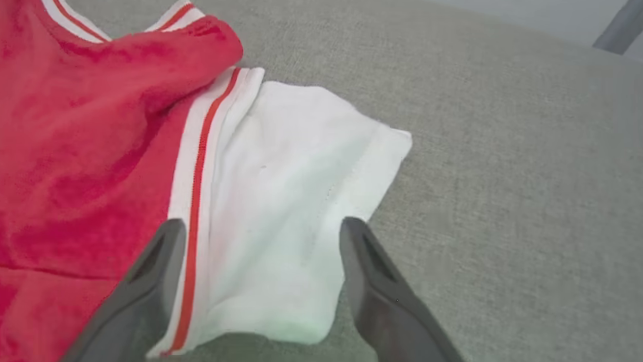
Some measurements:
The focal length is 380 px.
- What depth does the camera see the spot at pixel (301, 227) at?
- 6.5 in
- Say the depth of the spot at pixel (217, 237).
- 5.9 in
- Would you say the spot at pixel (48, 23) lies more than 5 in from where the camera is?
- yes
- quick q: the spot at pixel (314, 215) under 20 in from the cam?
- yes
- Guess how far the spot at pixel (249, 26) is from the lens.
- 10.0 in
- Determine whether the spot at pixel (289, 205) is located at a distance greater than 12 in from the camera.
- no
